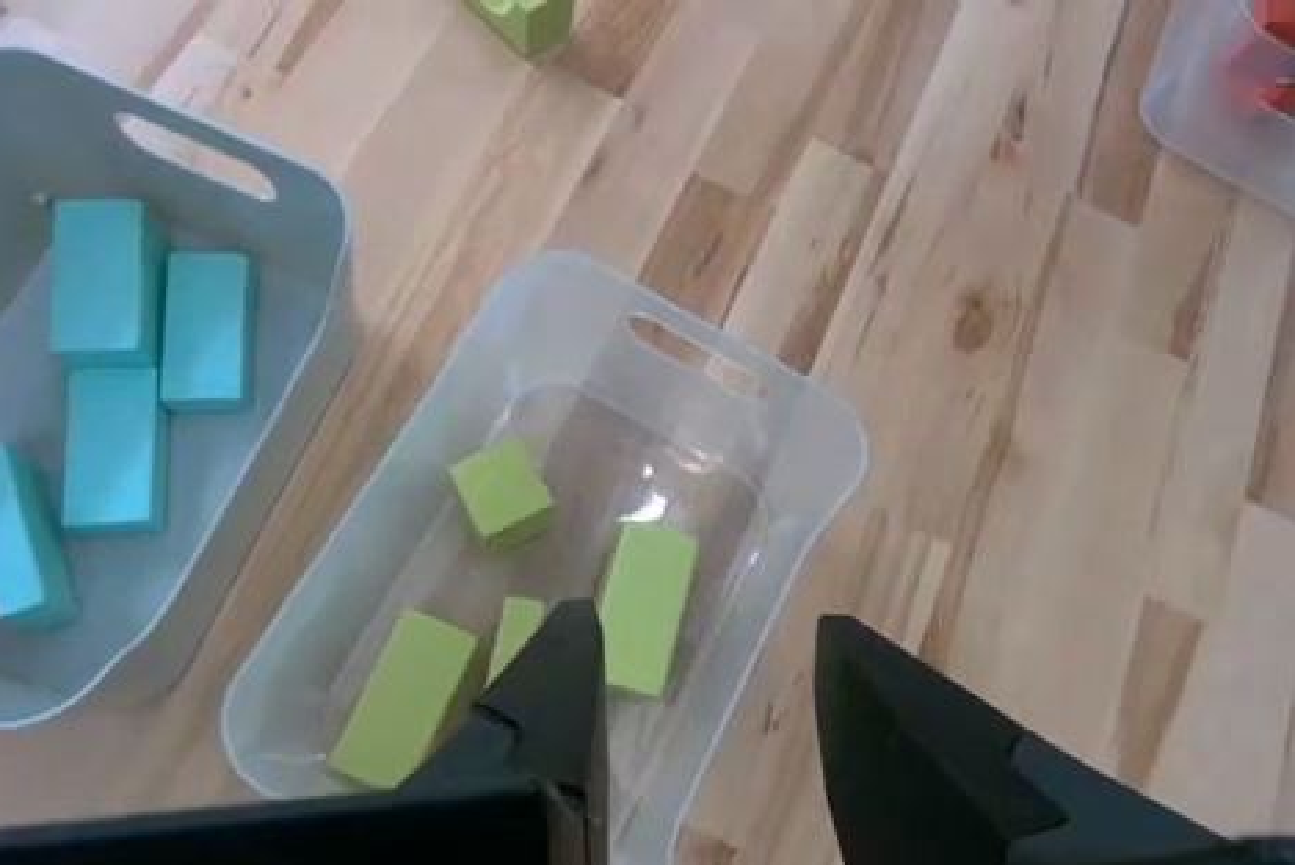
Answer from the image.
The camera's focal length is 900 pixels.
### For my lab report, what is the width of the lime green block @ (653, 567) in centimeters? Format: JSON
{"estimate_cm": 3.0}

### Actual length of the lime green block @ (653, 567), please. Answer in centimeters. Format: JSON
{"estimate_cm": 6.1}

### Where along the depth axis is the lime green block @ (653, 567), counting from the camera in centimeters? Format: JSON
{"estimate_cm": 33.3}

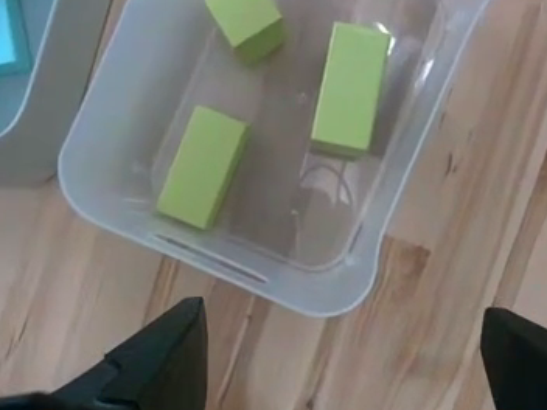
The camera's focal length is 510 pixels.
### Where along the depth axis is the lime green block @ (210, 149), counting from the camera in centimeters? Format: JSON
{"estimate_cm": 26.8}

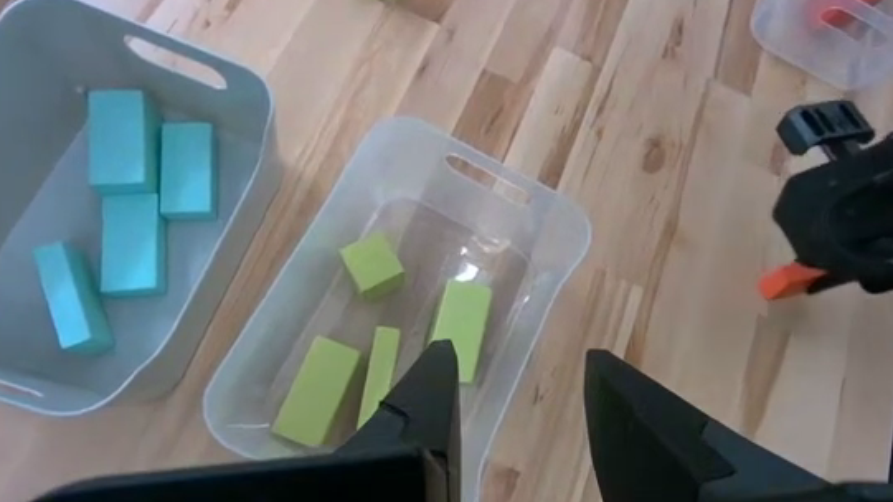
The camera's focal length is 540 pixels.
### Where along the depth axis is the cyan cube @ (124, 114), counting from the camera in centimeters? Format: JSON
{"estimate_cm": 31.7}

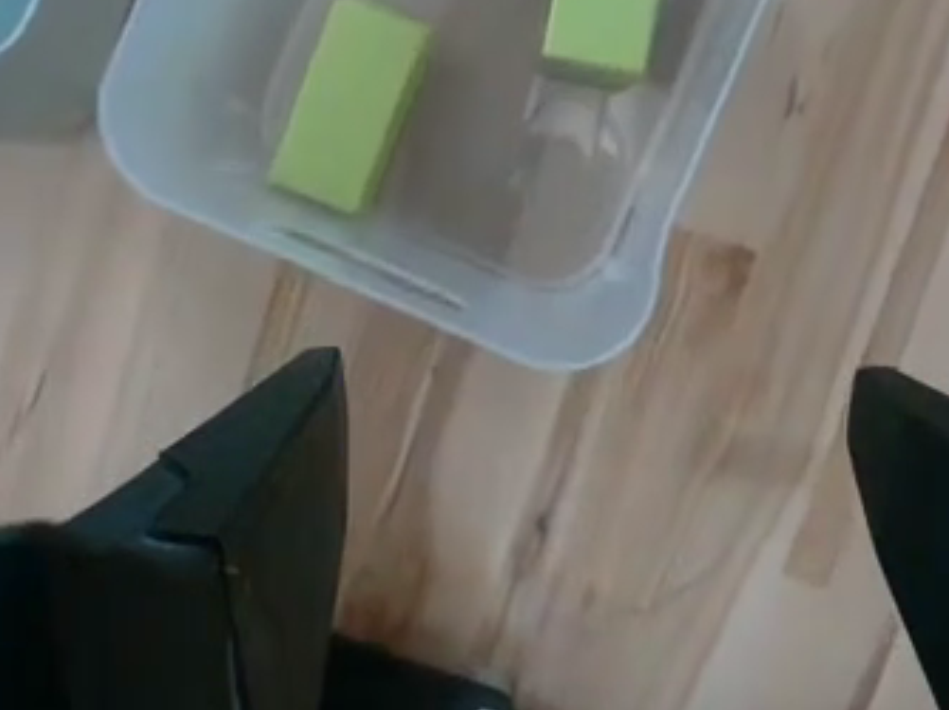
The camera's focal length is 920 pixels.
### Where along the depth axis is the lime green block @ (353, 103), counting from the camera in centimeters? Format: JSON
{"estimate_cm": 27.6}

